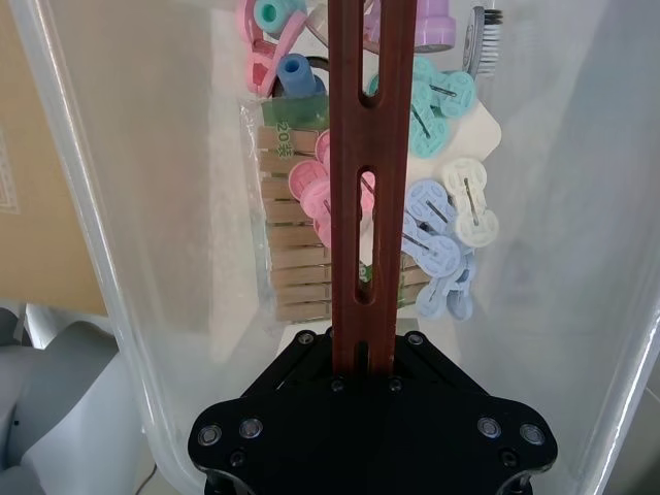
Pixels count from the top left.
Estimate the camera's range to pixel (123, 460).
63.4 cm

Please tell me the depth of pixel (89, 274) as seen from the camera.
49.2 cm

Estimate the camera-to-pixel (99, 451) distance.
56.1 cm

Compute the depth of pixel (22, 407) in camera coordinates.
48.7 cm

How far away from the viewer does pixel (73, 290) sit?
50.7 cm

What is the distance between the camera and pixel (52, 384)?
50.6 cm

